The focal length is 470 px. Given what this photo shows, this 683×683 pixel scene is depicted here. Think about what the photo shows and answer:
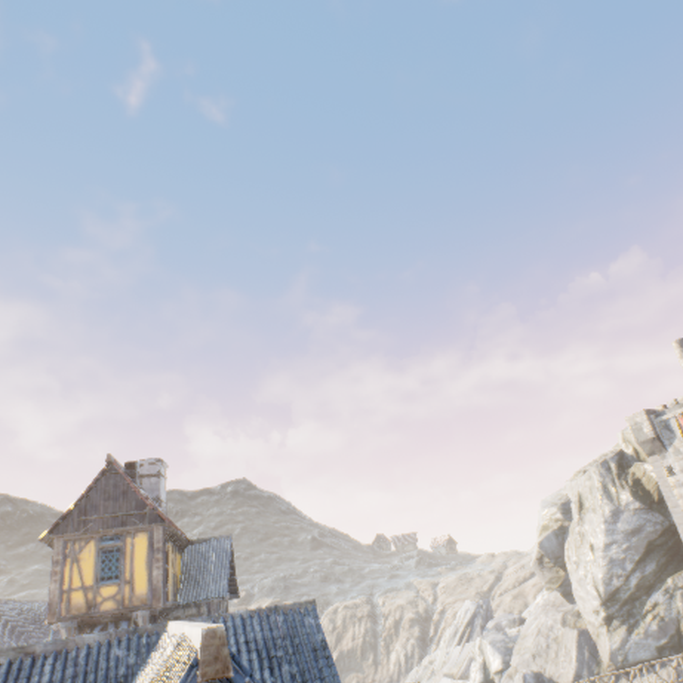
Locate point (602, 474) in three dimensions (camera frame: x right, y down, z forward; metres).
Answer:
(20.37, 10.74, 37.22)

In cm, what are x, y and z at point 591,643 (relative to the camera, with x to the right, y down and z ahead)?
(1948, 2384, 3594)

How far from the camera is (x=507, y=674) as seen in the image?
40091 millimetres

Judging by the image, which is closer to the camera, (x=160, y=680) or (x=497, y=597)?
(x=160, y=680)

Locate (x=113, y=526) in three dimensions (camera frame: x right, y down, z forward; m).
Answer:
(-9.31, 7.63, 18.39)

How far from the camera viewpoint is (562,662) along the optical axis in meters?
36.7

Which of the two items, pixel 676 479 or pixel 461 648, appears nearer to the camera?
pixel 676 479

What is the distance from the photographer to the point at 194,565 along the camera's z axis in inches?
894

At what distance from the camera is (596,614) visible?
3455 centimetres

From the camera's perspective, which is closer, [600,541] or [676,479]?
[676,479]

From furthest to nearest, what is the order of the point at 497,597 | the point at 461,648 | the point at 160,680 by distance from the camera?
1. the point at 497,597
2. the point at 461,648
3. the point at 160,680

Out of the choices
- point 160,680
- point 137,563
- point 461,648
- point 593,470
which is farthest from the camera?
point 461,648

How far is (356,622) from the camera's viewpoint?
67.1 meters

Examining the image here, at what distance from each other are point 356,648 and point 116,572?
55.9 m

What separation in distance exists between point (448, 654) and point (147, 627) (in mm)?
52331

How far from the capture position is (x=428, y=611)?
68190 millimetres

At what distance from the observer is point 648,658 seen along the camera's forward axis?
3105 cm

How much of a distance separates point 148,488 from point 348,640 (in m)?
52.0

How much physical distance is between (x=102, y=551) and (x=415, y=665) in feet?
172

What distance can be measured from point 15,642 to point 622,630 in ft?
127

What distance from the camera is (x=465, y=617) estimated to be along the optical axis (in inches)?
2042

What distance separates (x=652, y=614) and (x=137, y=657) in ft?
119

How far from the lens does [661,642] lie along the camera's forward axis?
101ft
